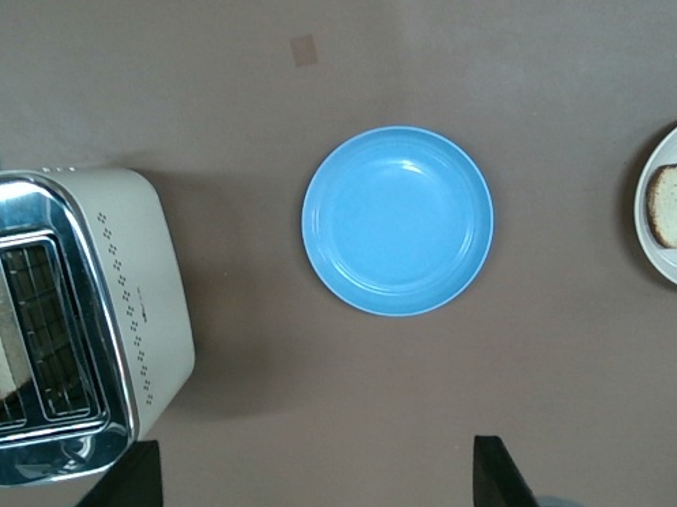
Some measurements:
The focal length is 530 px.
If the toaster were reflected across the gripper in the camera view, which side of the gripper would it end up on, right or left?
Answer:
right
Should the gripper head right in the camera's view if it wants to get sideways closer to the toaster?
Answer:
no
